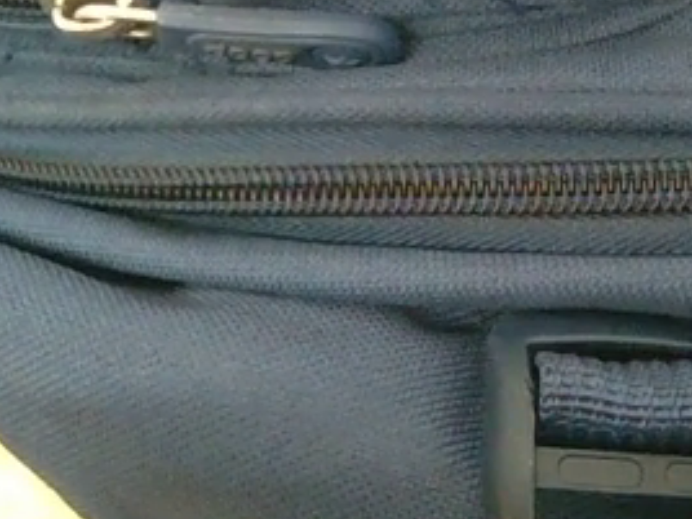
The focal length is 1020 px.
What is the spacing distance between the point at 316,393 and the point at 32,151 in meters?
0.053

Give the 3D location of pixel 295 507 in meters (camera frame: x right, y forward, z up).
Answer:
(-0.006, 0.124, -0.029)

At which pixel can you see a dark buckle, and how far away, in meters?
(657, 491), 0.105 meters

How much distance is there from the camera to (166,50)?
0.437 feet

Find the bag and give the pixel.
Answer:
(287, 336)

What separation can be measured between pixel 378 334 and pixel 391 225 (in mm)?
13

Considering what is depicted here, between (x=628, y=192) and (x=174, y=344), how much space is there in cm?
5.8

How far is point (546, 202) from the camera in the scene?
121 millimetres

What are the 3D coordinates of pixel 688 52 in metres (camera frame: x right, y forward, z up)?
(0.043, 0.122, 0.026)

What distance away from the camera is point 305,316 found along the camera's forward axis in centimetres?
12.8

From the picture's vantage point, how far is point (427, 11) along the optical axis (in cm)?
12.6

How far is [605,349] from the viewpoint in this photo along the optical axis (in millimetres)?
115

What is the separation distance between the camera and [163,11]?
129 millimetres

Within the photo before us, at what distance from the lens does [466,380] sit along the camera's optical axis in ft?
0.399

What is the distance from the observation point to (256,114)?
0.131 meters

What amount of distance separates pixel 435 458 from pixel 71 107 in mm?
66
